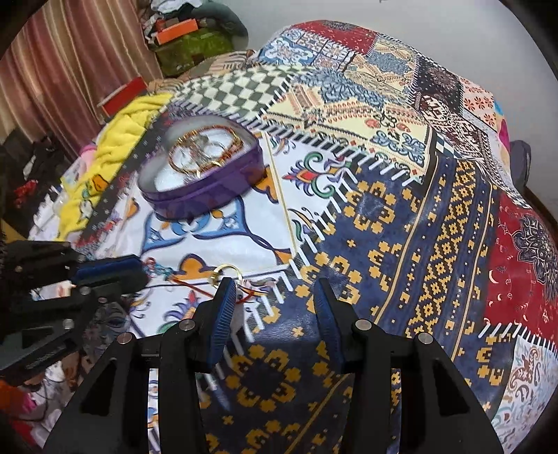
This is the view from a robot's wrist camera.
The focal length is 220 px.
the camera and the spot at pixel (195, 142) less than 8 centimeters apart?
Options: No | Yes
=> No
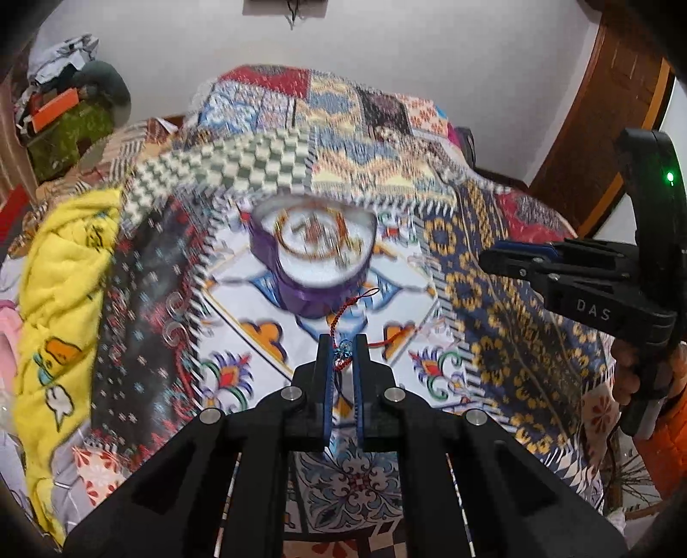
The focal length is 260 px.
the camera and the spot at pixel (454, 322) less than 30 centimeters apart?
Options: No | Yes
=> Yes
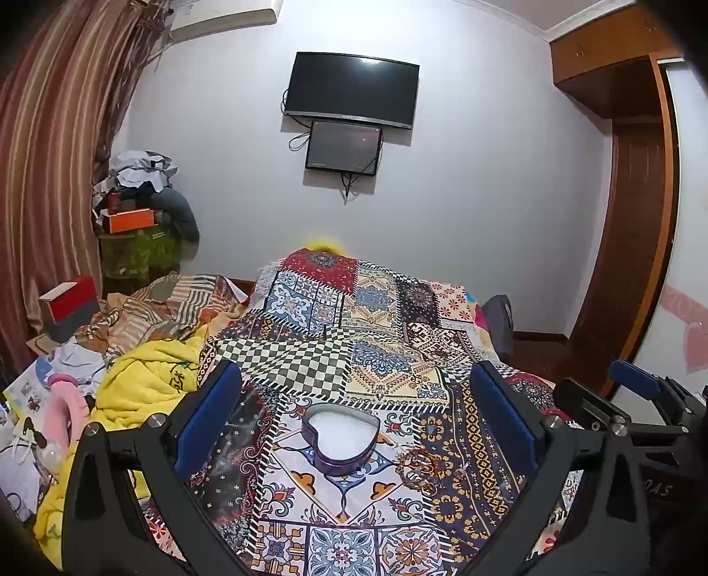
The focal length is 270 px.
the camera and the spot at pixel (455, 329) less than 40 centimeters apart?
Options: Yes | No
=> No
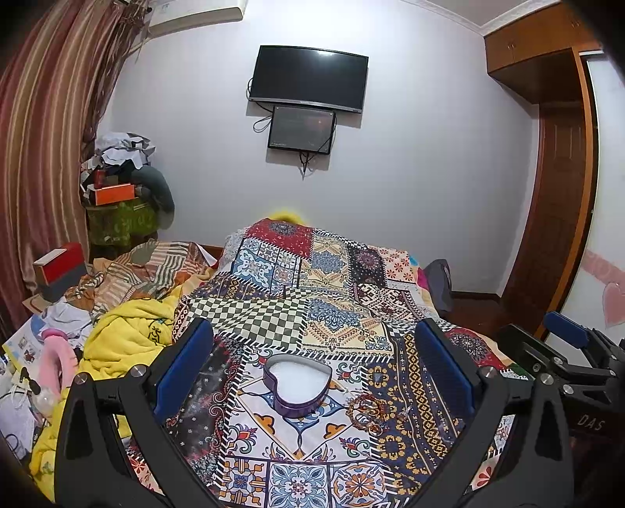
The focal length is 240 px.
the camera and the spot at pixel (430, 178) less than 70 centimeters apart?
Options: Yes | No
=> No
